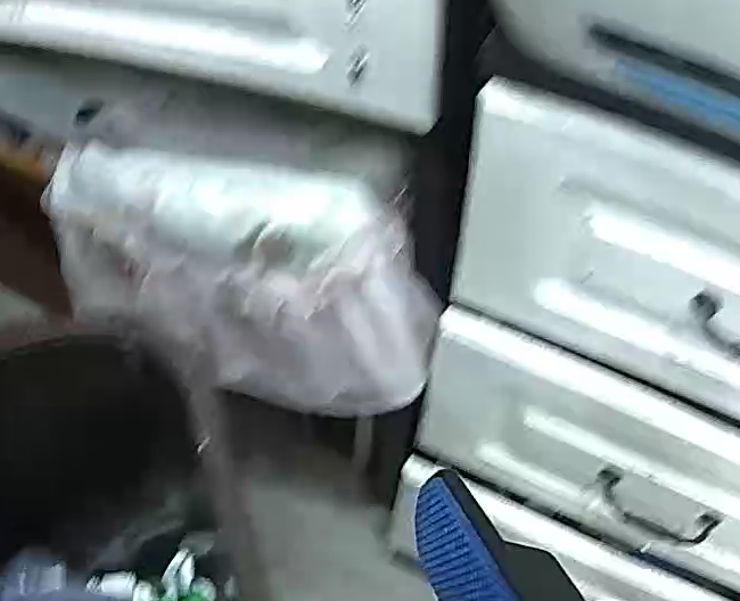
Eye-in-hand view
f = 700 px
Who is nearer to the camera, point x=698, y=418 or point x=521, y=579? Reply in plain English.
Point x=521, y=579 is the nearer one.
Estimate depth: point x=380, y=393. Reply in plain English.
About 54.5cm.
20cm — is point x=136, y=395 closer than that to the camera?
No.
Which sits further from the lens, point x=198, y=257 or point x=288, y=525? Reply in plain English.
Point x=288, y=525 is the farther one.
Tell me how far into the scene point x=440, y=334 sits, measured from the camera. Reply in plain English.
About 51.2cm.
What's the straight distance from point x=136, y=395 over to point x=288, y=525? Reply in plain English.
~51.8cm
What is the direct line distance between point x=521, y=579 and point x=698, y=418? Reply in plain English.
~42.3cm
